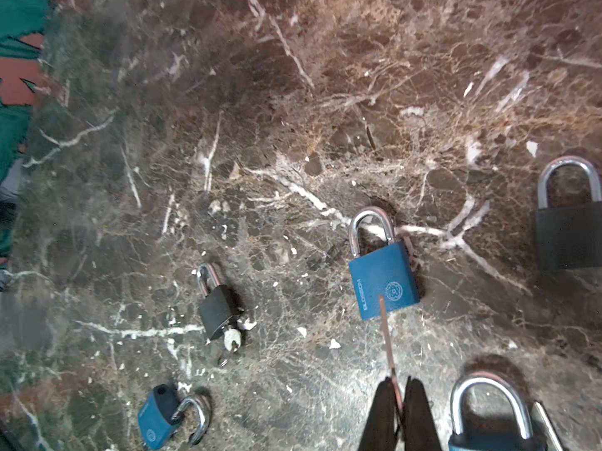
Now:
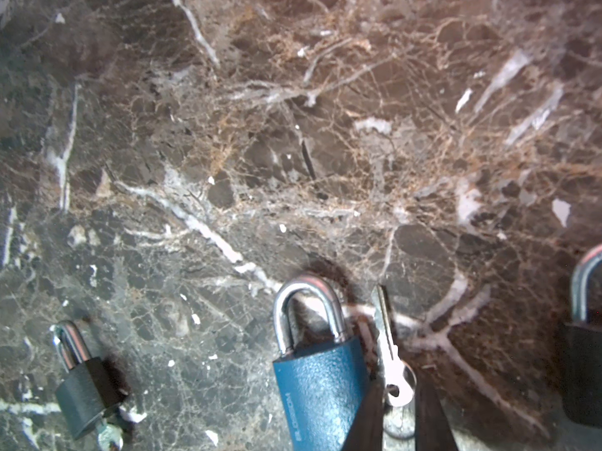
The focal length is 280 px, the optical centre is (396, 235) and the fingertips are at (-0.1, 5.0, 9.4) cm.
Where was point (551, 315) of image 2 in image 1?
[529, 214]
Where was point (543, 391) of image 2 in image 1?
[526, 264]
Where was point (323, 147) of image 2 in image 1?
[380, 129]
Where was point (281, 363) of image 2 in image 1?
[353, 261]
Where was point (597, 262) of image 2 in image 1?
[551, 171]
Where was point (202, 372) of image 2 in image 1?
[296, 287]
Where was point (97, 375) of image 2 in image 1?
[227, 295]
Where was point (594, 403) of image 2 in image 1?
[553, 255]
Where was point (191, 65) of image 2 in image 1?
[296, 90]
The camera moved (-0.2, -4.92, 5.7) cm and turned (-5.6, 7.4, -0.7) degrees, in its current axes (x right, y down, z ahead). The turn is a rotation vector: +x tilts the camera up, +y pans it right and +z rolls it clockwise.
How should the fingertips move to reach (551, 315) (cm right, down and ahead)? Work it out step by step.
In image 1: (529, 214)
Lens distortion: small
Without the rotation = (529, 214) rotated by (5.6, -7.4, 0.7) degrees = (489, 189)
Shift in y = 189 - 315 = -126 px
Pixels from centre = 189 - 235 = -46 px
Depth = (focal length * move down - pixels from centre * move ahead) / shift = (280 * (-4.92) - (-46) * 5.7) / (-126) = (-1377.6 - (-262.2)) / (-126) = -1115.4 / (-126) = 8.9 cm
Right of the camera = (x - centre x) * depth / focal length = (551 - 396) * 8.9 / 280 = 4.9 cm
Down from the camera = (y - centre y) * depth / focal length = (315 - 235) * 8.9 / 280 = 2.5 cm
Offset = (right, down, depth) - fingertips = (4.9, 2.5, 8.9) - (-0.1, 5.0, 9.4) = (5.0, -2.5, -0.5) cm
Between the fingers? no
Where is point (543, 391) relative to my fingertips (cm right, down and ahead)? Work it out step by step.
In image 1: (526, 264)
Lens distortion: small
Without the rotation = (526, 264) rotated by (5.6, -7.4, 0.7) degrees = (484, 237)
Shift in y = 237 - 391 = -154 px
Pixels from centre = 237 - 235 = 2 px
Depth = (focal length * move down - pixels from centre * move ahead) / shift = (280 * (-4.92) - 2 * 5.7) / (-154) = (-1377.6 - 11.4) / (-154) = -1389 / (-154) = 9.0 cm
Right of the camera ≈ 4.8 cm
Down from the camera ≈ 4.7 cm
Offset = (right, down, depth) - fingertips = (4.8, 4.7, 9.0) - (-0.1, 5.0, 9.4) = (4.9, -0.3, -0.4) cm
Between the fingers? maybe
